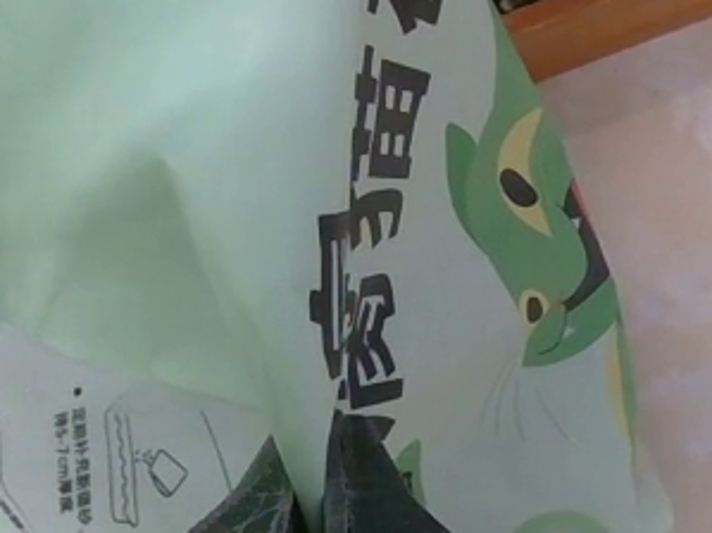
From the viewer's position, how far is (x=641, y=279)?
30.4 cm

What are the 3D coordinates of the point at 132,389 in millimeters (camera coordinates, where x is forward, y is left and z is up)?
(179, 39, -21)

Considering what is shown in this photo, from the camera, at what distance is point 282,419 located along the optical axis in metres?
0.115

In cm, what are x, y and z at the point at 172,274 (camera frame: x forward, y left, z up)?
(12.9, 2.3, -0.1)

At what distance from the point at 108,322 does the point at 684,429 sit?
0.203m

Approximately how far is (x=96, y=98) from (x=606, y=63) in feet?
0.739

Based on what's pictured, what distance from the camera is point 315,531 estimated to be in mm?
106

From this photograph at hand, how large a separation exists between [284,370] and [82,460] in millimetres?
82

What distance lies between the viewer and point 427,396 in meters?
0.166

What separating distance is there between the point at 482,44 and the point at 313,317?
0.063 meters

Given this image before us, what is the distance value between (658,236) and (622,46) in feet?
0.196

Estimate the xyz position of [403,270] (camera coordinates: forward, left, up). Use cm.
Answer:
(14.7, -0.7, -0.1)

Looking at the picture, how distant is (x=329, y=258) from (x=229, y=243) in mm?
13

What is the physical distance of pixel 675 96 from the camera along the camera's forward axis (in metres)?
0.314

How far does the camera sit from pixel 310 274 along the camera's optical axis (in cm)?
11.6

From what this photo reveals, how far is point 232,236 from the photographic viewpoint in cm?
11.2

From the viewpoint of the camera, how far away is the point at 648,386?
0.976ft

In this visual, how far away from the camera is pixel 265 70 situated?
0.371 feet
